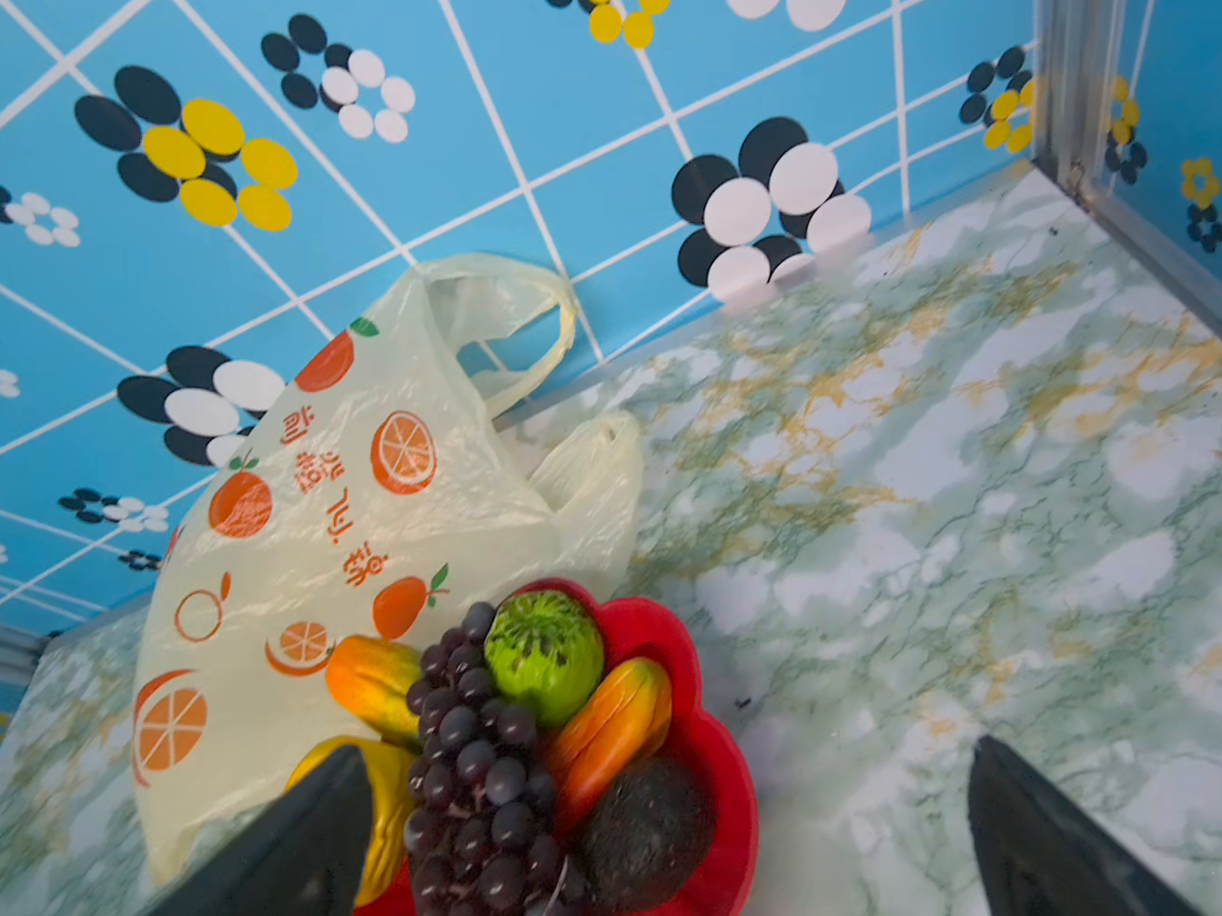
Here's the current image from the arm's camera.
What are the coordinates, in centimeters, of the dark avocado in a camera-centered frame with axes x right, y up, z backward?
(-0.7, -16.9, -27.8)

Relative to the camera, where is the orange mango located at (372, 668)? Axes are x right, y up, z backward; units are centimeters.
(-16.7, -12.8, -34.5)

